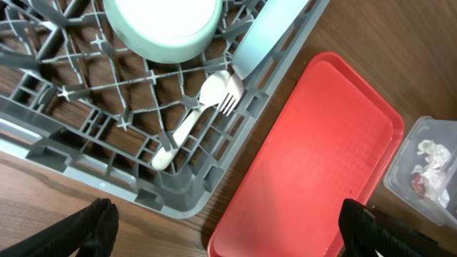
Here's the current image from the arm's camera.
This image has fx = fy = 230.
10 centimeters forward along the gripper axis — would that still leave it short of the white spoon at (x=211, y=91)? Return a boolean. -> True
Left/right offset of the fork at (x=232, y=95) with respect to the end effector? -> 0.4 centimeters to the right
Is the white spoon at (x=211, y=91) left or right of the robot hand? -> Left
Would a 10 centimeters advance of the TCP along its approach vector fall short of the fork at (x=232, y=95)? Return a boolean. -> True
